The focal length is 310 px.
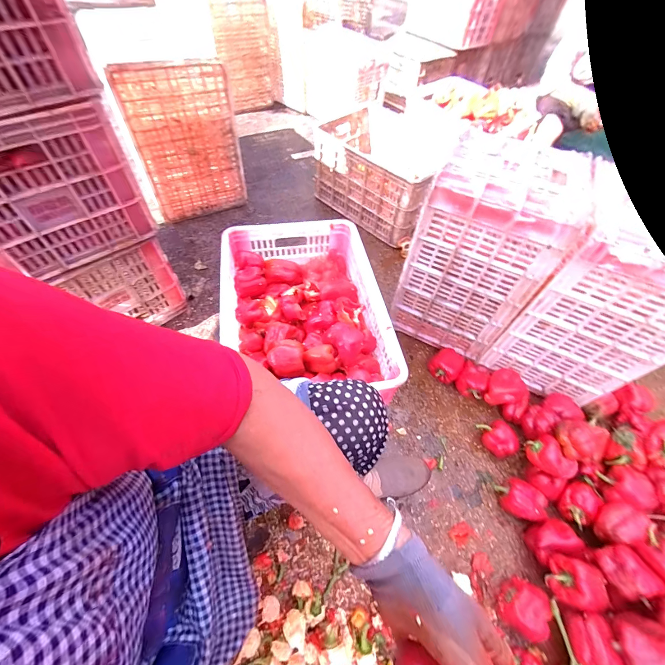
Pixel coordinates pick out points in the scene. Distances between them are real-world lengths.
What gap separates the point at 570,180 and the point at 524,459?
0.68 m

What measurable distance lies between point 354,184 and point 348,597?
52.00 inches

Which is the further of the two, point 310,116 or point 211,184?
point 310,116

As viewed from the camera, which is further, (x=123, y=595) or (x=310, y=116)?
(x=310, y=116)

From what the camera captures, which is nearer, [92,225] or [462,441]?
[92,225]

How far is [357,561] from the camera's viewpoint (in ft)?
0.89

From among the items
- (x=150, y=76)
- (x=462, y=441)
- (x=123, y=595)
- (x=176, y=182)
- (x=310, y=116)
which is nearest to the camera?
(x=123, y=595)

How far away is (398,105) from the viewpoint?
82.47 inches

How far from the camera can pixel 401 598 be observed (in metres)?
0.24

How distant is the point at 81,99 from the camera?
0.56 metres

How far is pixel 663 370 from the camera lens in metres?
1.02

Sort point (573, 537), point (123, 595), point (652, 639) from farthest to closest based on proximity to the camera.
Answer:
point (573, 537) → point (652, 639) → point (123, 595)

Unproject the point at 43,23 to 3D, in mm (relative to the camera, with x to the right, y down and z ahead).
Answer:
(-439, -469, 476)

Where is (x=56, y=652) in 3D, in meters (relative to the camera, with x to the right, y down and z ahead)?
(-0.124, 0.143, 0.140)

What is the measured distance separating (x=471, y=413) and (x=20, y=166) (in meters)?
1.14

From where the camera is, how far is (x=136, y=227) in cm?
76.8

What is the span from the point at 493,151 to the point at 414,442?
743 mm

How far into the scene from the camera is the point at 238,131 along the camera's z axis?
1899 millimetres

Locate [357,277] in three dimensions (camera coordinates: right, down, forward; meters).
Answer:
(0.067, -0.149, 0.843)

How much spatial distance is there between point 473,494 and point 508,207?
26.05 inches

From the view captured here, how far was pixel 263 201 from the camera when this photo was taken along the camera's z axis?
1.50m

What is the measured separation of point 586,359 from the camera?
2.471 feet

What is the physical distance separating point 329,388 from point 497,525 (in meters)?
0.65
